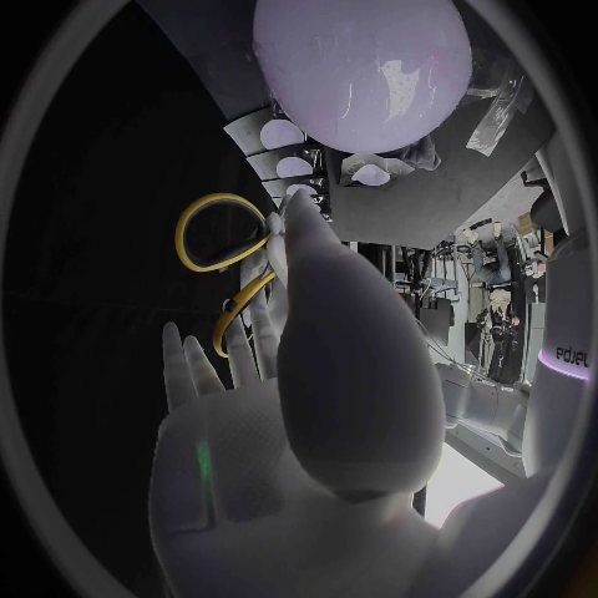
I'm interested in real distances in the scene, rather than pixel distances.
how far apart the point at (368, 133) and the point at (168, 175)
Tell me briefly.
About 54.9 cm, straight-line.
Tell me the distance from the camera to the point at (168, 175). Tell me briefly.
Estimated at 36.8 cm.
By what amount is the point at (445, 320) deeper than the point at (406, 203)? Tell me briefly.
75.4 cm behind.
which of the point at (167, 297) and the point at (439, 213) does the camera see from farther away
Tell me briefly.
The more distant is the point at (167, 297).
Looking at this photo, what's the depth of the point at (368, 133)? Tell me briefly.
I'd say 9.5 cm.
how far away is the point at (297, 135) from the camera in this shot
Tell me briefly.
The depth is 26.1 cm.
